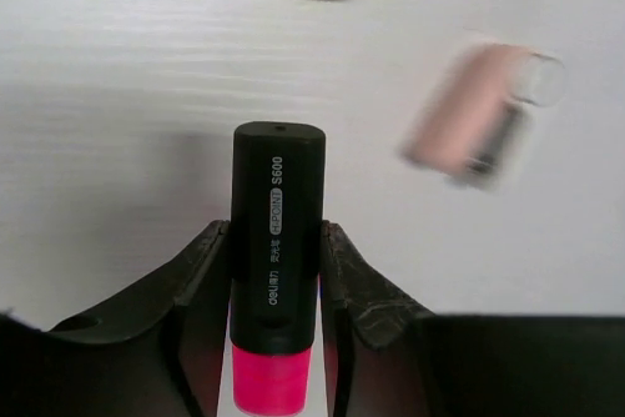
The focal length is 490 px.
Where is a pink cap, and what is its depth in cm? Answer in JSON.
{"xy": [271, 385], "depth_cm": 14.3}
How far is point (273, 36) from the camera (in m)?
0.192
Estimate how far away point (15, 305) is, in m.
0.195
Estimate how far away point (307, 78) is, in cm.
20.1
